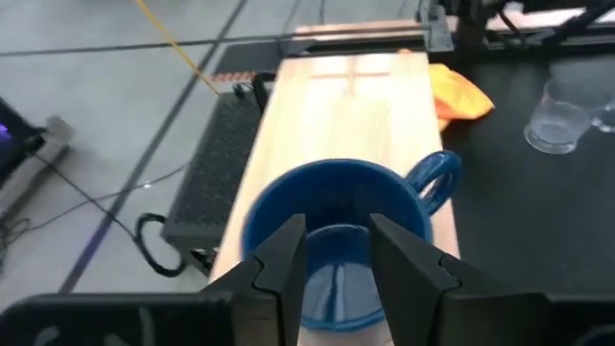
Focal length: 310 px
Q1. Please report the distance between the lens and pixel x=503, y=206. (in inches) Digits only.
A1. 16.6

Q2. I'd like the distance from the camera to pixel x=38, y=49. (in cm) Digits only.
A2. 292.7

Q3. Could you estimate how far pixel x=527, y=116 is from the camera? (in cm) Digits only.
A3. 51.3

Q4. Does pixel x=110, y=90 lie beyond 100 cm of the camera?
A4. Yes

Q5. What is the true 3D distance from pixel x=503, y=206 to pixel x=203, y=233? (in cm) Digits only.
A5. 66.0

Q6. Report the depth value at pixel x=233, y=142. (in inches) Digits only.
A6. 38.6

